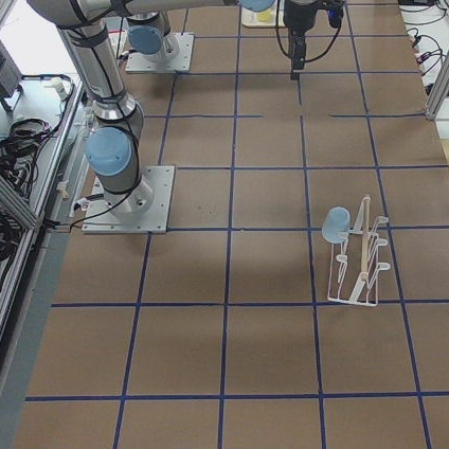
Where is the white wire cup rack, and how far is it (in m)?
(355, 262), 1.114 m
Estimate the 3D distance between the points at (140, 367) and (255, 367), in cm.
29.0
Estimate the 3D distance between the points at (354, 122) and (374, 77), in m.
0.263
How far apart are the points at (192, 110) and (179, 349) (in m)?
0.886
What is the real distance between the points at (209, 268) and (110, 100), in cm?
51.6
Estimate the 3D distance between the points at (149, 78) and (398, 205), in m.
1.060
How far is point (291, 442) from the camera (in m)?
0.894
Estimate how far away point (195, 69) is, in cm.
155.7
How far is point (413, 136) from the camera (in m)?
1.366
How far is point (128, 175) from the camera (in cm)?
107.8
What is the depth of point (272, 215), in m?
1.209
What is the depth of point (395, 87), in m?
1.496
